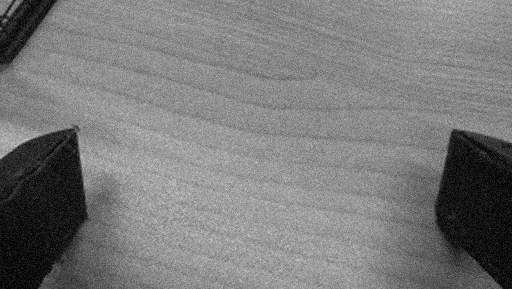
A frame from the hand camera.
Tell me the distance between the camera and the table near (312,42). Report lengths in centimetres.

12.1

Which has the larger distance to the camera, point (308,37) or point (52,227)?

point (308,37)

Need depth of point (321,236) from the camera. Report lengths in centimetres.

9.7

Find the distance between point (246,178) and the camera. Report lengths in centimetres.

10.2

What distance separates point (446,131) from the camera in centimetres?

11.2

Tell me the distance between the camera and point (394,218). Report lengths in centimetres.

10.0

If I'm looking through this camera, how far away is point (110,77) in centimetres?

11.2

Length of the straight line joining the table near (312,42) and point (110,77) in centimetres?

6.4

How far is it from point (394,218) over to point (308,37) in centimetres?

6.0

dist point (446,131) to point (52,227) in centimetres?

10.3

